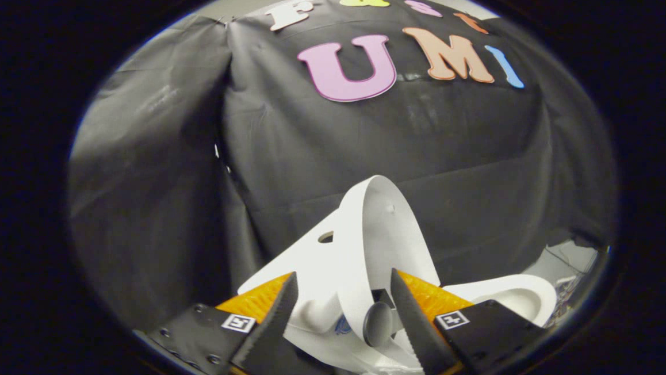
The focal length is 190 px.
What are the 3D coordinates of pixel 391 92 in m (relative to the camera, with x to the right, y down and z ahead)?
(0.177, -0.349, 0.503)

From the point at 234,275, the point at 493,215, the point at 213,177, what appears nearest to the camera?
the point at 234,275

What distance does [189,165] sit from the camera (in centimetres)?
38.5

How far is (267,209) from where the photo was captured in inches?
23.57

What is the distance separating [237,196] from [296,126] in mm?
320

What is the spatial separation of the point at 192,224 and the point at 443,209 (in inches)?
29.75

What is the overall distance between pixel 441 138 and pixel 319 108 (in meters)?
0.407

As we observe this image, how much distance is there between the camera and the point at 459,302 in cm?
7.2

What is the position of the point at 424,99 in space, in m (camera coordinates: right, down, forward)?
(0.285, -0.337, 0.497)

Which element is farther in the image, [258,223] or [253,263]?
[258,223]

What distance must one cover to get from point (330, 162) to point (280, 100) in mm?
302

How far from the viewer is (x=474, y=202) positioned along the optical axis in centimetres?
55.1

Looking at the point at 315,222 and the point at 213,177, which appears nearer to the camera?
the point at 213,177

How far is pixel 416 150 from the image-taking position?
0.546 meters

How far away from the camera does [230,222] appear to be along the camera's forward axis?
50.8 cm

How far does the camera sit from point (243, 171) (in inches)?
23.03

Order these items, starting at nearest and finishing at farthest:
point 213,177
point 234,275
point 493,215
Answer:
point 234,275
point 213,177
point 493,215

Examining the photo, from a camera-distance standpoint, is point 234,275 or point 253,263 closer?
point 234,275

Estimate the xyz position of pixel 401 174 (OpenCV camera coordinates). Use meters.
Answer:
(0.213, -0.049, 0.564)

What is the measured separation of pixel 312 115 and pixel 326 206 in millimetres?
336

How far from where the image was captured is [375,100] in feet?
1.709

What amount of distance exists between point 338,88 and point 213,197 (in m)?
0.529

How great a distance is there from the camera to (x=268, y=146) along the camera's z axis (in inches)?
22.71
